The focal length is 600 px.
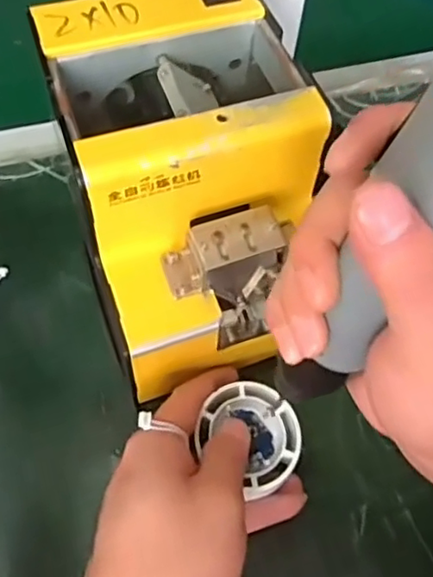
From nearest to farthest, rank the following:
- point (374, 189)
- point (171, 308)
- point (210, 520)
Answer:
point (374, 189)
point (210, 520)
point (171, 308)

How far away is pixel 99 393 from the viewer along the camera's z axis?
358 mm

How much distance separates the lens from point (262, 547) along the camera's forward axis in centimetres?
32.5

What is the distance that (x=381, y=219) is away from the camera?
0.152 meters

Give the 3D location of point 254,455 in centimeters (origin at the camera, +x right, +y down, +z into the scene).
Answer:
(1.9, 8.2, 31.7)

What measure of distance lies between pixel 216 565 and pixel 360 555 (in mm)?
111

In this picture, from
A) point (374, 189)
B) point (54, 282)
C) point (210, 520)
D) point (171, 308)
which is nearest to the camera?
point (374, 189)

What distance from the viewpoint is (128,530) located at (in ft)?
0.816

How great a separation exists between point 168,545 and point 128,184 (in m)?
0.147

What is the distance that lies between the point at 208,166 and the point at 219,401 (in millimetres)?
125

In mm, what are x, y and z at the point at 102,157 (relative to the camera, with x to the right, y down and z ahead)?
(-50, -58, 261)

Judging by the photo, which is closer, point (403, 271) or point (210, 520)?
point (403, 271)

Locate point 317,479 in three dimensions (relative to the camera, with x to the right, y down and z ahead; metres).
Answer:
(0.055, 0.100, 0.340)

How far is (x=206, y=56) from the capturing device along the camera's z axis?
32.9cm

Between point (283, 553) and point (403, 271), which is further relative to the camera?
point (283, 553)

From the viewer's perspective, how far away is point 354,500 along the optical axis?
33.8cm

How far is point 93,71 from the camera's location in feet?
0.992

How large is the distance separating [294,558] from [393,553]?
52 millimetres

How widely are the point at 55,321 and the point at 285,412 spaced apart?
14.9 cm

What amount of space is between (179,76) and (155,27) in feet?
0.092

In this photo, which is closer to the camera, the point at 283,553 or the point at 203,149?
the point at 203,149

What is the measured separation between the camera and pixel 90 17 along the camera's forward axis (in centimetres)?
30.1

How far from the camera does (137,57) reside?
0.306 m
